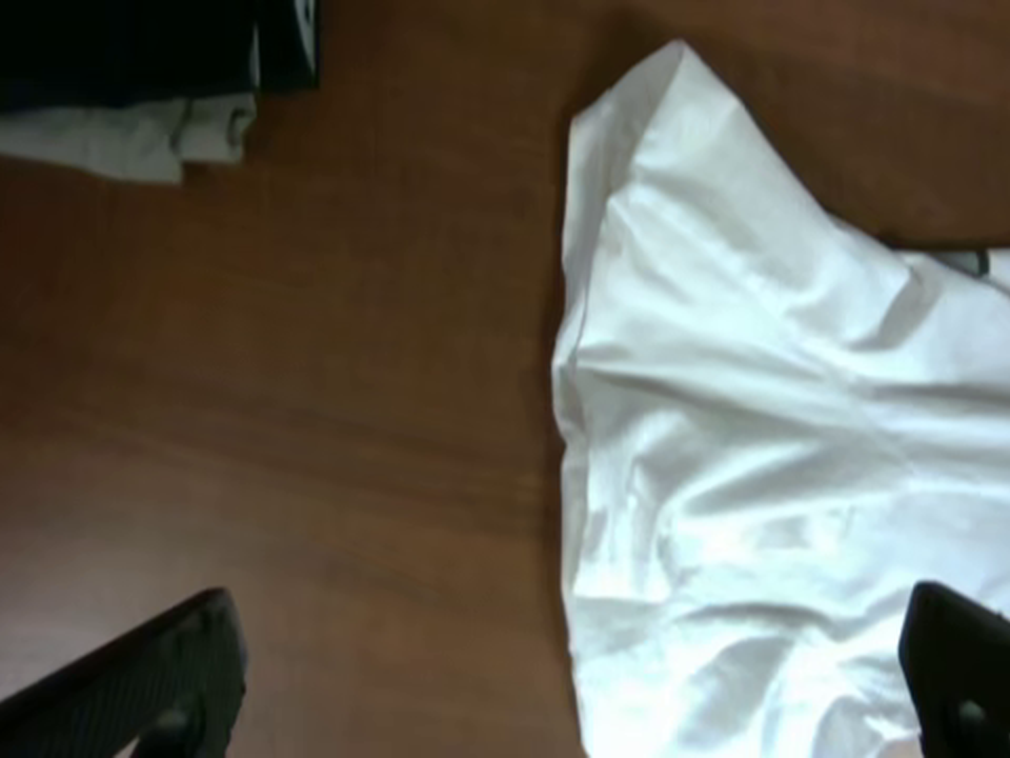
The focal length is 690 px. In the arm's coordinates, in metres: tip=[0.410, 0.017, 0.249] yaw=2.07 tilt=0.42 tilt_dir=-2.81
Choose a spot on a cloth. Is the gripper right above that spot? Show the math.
Cloth: at (863, 422)
Where the gripper would land: (540, 426)
Gap right in the image ≈ 0.174 m
Gap up in the image ≈ 0.004 m
Image right, in the arm's axes = (cos(yaw), sin(yaw)) = (cos(2.07), sin(2.07)) = (-0.479, 0.878)
Image up, in the arm's axes = (-sin(yaw), cos(yaw)) = (-0.878, -0.479)
Move = gap right × image right + gap up × image up = 0.174 × (-0.479, 0.878) + 0.004 × (-0.878, -0.479) = (-0.087, 0.151) m
Goal = tip + move = (0.410, 0.017) + (-0.087, 0.151) = (0.323, 0.168) m
Length of the move = √((-0.087)² + 0.151²) = 0.174 m
Lined up (within 0.02 m)? 0.174 ≥ 0.02, so no
